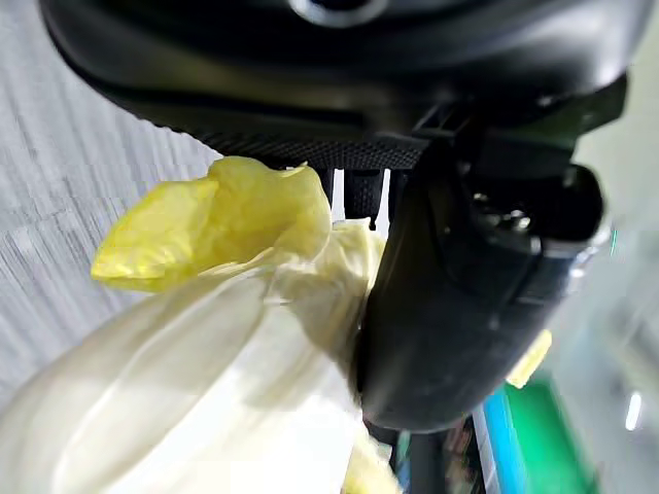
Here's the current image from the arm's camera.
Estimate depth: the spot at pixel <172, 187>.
Close to 9.2 centimetres.

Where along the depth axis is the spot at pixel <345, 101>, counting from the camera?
4.8 centimetres.

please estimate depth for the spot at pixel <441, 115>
About 5.1 centimetres.

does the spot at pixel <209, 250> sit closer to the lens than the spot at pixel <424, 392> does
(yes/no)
No.

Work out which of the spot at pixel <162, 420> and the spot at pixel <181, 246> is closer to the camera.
It's the spot at pixel <162, 420>.

